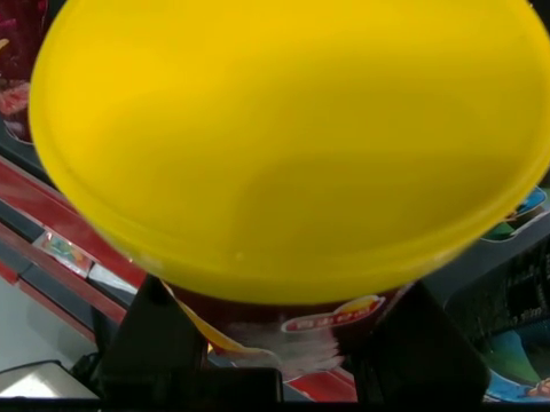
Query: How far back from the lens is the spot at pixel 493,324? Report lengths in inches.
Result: 7.5 in or so.
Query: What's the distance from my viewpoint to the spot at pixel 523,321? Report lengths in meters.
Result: It's 0.173 m away.
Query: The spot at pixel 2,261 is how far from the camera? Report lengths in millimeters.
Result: The depth is 1029 mm.
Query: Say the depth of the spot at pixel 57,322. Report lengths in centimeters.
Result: The camera is 102.2 cm from the spot at pixel 57,322.
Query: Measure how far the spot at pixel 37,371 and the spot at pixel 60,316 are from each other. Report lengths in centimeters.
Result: About 15.3 cm, straight-line.
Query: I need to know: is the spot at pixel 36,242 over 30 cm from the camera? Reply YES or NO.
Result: YES.
